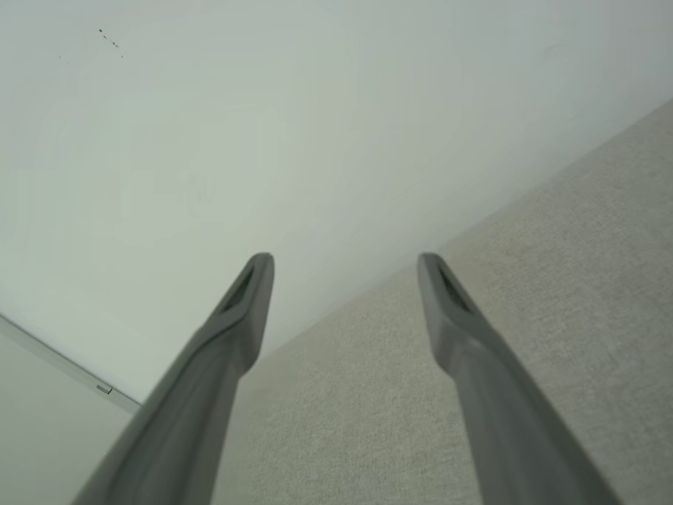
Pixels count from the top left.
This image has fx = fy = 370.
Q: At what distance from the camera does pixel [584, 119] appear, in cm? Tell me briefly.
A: Relative to the camera, pixel [584, 119] sits at a depth of 49.3 centimetres.
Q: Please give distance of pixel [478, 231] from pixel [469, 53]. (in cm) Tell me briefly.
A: The Euclidean distance from pixel [478, 231] to pixel [469, 53] measures 25.1 centimetres.
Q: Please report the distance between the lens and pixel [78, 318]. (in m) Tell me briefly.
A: The z-distance from the camera to pixel [78, 318] is 0.826 metres.
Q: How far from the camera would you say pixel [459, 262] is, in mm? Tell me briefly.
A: Relative to the camera, pixel [459, 262] sits at a depth of 383 millimetres.
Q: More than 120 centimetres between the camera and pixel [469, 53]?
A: No.
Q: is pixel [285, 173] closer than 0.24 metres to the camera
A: No.
